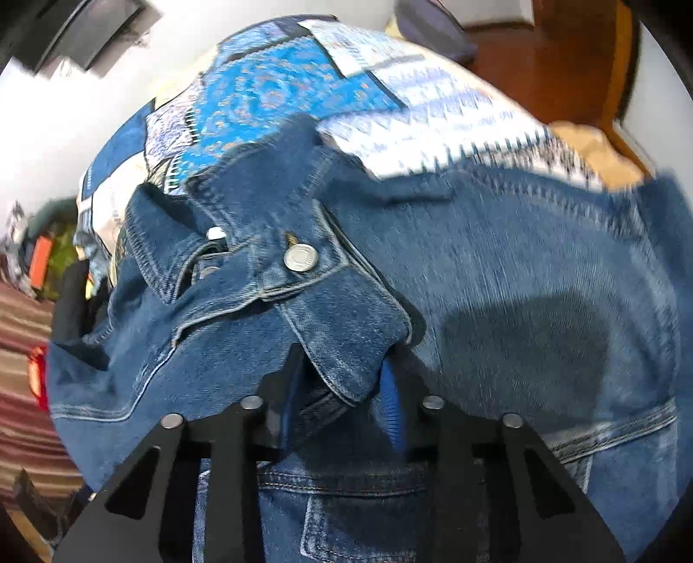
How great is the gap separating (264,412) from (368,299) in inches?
2.52

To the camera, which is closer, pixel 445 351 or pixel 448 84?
pixel 445 351

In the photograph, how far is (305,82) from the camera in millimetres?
262

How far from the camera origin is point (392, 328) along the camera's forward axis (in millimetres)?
108

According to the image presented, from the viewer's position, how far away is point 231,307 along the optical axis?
126 mm

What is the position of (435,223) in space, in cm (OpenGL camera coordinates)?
(4.9, 3.2, -12.5)

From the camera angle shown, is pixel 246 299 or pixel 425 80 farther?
pixel 425 80

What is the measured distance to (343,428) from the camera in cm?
10.2

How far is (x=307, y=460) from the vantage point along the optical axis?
9.9cm

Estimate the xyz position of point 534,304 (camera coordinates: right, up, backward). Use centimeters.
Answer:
(8.9, -0.8, -9.7)

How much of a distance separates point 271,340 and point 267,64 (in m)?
0.378

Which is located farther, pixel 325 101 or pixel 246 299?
pixel 325 101

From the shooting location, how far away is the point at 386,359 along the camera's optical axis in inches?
4.01

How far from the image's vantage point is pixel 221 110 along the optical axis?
27.8cm

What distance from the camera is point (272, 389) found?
0.085 m

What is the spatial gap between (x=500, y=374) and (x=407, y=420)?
0.055 meters
